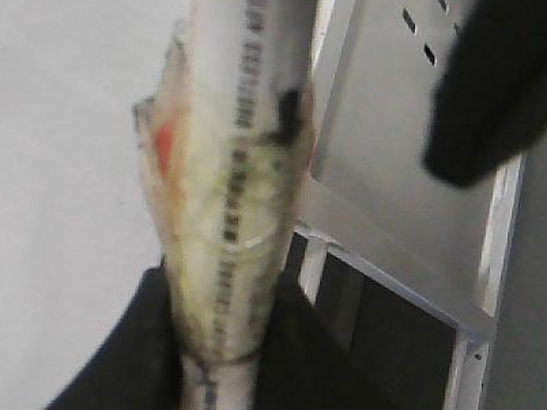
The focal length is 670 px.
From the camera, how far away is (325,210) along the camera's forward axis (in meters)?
0.32

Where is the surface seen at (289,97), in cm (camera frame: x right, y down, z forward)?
(0.2, -1.3, 7.8)

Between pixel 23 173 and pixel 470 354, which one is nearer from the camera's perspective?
pixel 23 173

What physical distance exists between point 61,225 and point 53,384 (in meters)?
0.05

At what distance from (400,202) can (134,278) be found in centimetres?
23.4

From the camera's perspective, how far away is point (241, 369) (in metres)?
0.10

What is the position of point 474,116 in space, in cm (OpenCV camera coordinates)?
(1.9, -0.9, 6.5)

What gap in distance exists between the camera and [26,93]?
6.78 inches

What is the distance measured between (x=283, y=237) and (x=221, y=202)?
0.01 metres

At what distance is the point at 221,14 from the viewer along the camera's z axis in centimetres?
7.2

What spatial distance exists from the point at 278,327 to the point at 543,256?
36.90 inches

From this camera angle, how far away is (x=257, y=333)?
101 mm

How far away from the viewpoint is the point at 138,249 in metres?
0.22

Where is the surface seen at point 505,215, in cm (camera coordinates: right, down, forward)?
(19.6, 0.8, 59.4)

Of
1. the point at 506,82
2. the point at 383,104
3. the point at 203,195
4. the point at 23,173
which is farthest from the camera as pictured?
the point at 383,104

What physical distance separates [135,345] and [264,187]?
0.03m

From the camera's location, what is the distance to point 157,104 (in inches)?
3.65

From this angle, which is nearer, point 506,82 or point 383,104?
point 506,82

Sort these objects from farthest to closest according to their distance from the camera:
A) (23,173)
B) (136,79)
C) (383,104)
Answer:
1. (383,104)
2. (136,79)
3. (23,173)

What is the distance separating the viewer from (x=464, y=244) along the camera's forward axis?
1.770 feet

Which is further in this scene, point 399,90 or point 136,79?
point 399,90

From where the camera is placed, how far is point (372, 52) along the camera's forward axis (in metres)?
0.36

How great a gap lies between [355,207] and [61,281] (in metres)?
0.20
